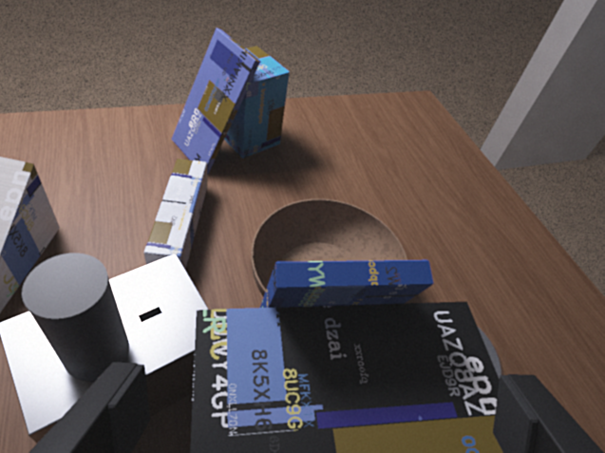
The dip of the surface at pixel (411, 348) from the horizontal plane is 0 deg.
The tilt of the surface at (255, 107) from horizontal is 90 deg.
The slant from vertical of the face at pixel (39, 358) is 90 deg.
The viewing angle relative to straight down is 42 deg.
